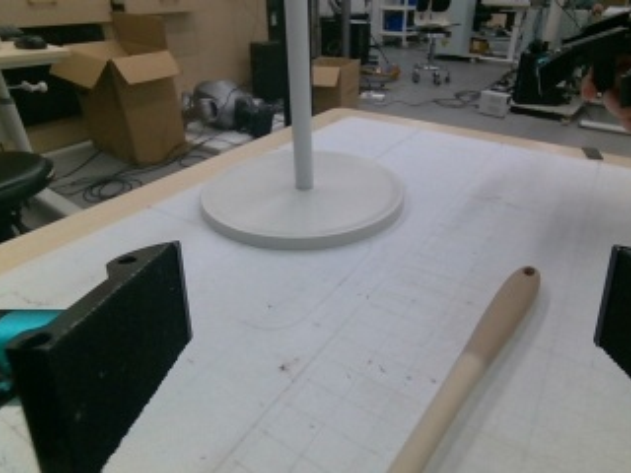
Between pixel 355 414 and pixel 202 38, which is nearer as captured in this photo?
pixel 355 414

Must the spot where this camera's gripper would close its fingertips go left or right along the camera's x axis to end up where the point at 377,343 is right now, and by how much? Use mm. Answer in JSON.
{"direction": "right", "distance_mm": 22}

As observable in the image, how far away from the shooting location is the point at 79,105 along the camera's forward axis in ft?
7.629

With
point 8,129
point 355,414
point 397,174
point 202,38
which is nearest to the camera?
point 355,414

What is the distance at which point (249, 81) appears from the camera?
3.244 meters

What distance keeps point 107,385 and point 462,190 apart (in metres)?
0.447

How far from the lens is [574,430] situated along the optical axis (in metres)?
0.214

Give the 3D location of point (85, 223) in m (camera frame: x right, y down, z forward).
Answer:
(-0.214, -0.012, 0.418)

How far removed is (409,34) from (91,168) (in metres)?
3.172

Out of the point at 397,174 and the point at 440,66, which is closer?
the point at 397,174

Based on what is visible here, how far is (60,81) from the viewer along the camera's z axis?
7.676 feet

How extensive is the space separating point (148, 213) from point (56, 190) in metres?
1.852

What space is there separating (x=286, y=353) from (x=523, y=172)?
0.391 metres

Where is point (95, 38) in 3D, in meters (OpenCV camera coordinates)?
(-1.176, -1.067, 2.387)

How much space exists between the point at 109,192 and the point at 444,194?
6.018ft

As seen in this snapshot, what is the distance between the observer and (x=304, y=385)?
0.812ft

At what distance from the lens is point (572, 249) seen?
0.360 meters

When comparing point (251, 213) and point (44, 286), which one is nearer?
point (44, 286)

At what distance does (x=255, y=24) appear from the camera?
3.142m

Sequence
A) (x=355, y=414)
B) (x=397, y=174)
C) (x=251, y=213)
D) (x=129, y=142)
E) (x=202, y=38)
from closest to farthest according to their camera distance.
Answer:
(x=355, y=414)
(x=251, y=213)
(x=397, y=174)
(x=129, y=142)
(x=202, y=38)

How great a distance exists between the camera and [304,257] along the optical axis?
0.361m

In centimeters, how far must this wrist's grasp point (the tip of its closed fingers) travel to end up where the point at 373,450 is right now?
14.0

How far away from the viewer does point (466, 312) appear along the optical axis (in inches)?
11.62

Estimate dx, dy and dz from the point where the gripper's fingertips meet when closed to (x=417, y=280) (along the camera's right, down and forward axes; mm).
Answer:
(61, 27, 215)

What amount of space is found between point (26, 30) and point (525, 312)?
265.4 cm

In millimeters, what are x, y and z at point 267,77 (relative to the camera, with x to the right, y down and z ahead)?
(-317, -1063, 2894)

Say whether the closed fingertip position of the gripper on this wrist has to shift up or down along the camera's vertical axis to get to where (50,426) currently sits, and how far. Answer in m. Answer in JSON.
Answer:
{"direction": "down", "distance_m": 0.018}
